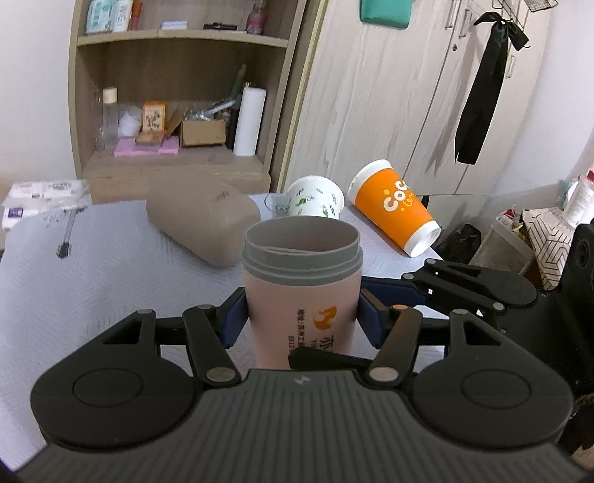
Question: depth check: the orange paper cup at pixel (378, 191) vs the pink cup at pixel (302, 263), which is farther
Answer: The orange paper cup, I'd say.

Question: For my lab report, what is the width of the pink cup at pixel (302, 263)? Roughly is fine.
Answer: Maybe 0.05 m.

